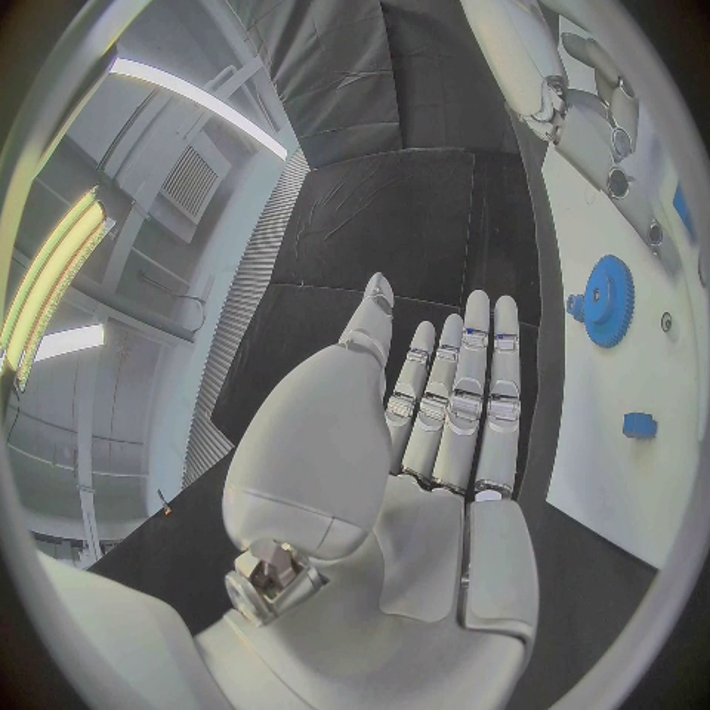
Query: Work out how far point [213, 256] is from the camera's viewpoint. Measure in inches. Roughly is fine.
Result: 54 inches.
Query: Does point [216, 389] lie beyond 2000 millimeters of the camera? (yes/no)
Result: No.
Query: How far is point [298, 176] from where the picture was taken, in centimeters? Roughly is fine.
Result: 127 centimeters.
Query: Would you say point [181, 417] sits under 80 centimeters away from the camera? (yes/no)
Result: No.
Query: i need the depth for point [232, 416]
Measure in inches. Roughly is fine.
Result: 35 inches.
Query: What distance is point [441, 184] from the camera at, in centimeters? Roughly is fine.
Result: 78 centimeters.
